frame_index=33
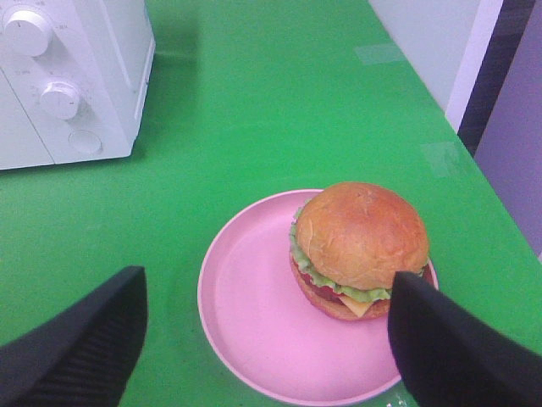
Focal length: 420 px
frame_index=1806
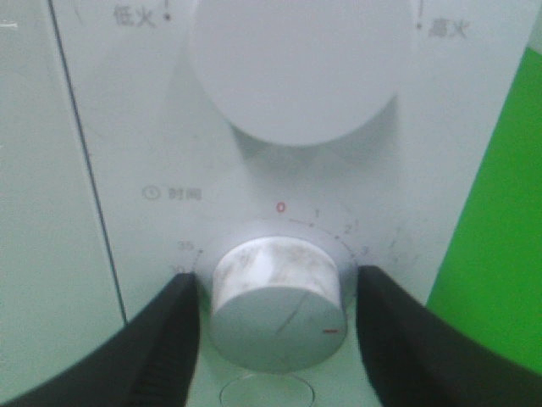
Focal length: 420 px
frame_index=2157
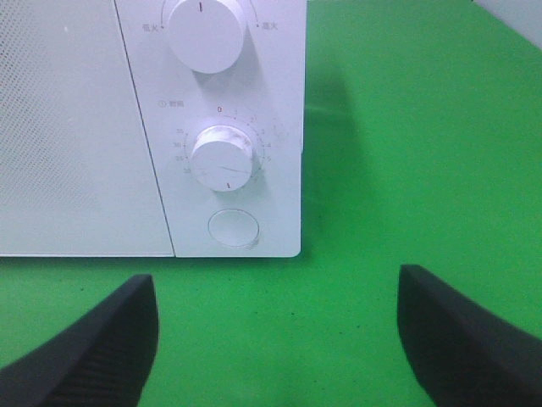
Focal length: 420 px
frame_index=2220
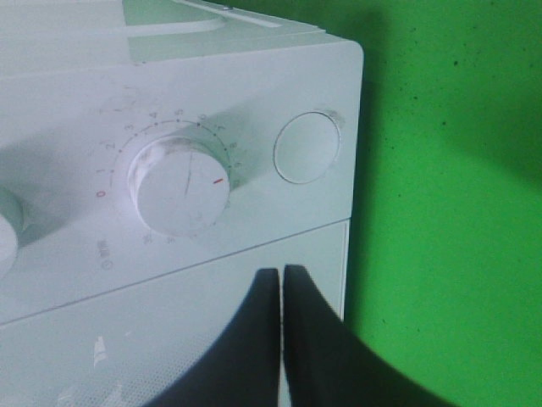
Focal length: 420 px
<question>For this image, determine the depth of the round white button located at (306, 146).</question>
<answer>0.192 meters</answer>
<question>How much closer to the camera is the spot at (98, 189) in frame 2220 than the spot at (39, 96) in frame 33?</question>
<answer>0.283 meters</answer>
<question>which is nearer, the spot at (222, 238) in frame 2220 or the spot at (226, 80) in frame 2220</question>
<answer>the spot at (226, 80) in frame 2220</answer>
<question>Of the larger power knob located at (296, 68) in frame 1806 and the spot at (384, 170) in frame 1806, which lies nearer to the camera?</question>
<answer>the larger power knob located at (296, 68) in frame 1806</answer>
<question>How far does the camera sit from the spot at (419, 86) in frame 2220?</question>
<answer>0.183 meters</answer>
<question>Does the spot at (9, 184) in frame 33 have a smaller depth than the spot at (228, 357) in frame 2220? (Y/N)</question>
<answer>N</answer>
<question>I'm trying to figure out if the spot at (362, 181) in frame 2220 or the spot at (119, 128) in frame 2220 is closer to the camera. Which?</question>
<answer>the spot at (119, 128) in frame 2220</answer>
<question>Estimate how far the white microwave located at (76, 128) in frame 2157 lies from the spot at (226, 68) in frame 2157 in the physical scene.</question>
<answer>0.105 meters</answer>
